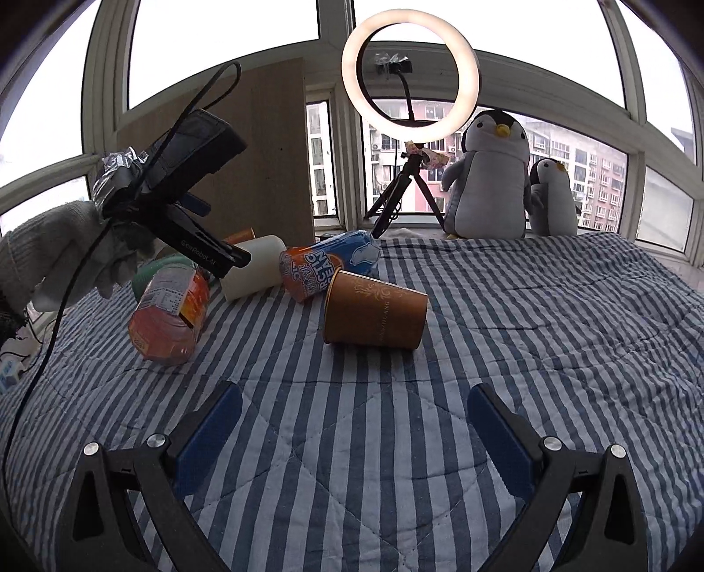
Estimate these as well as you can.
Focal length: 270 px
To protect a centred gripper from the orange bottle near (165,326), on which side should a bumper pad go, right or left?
Left.

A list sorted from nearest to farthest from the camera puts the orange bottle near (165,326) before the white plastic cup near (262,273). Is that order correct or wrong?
Correct.

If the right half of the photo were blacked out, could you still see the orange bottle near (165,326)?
Yes.

